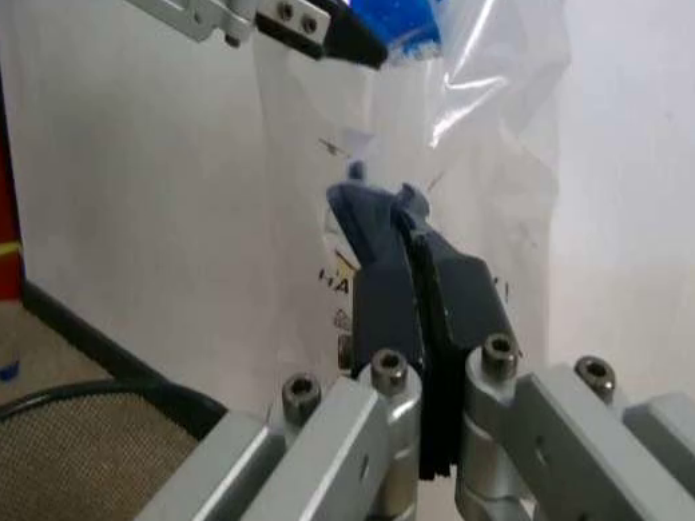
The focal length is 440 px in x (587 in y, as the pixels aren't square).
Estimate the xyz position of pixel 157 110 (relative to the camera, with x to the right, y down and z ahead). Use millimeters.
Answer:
(-261, -155, 604)

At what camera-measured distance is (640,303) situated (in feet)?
1.191

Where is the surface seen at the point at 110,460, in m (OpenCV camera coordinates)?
(-0.197, 0.124, 0.372)

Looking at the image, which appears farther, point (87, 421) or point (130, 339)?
point (130, 339)

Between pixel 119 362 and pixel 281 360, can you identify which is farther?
pixel 119 362

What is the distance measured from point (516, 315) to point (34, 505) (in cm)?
41.9

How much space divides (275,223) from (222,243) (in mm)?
98

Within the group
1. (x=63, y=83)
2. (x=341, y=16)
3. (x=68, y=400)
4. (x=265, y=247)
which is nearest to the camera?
(x=341, y=16)

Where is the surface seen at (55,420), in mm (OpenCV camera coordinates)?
(-224, 92, 345)

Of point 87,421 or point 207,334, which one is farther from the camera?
point 207,334

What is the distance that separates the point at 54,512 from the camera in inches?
14.10

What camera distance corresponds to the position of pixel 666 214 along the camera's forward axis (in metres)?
0.341

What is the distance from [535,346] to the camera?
412 millimetres

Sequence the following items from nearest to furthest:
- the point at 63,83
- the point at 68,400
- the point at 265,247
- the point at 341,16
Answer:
the point at 341,16 → the point at 68,400 → the point at 265,247 → the point at 63,83

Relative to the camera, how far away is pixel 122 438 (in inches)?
14.61

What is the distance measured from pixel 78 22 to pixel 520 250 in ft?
2.172

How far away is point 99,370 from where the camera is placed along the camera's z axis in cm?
79.8

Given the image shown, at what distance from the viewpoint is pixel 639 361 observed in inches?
14.66

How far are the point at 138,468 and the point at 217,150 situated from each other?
30.1 centimetres

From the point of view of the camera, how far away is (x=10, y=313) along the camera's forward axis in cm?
90.2

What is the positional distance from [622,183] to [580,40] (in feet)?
0.311

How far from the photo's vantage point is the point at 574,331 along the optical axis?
1.293 feet

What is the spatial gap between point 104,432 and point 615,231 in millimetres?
443
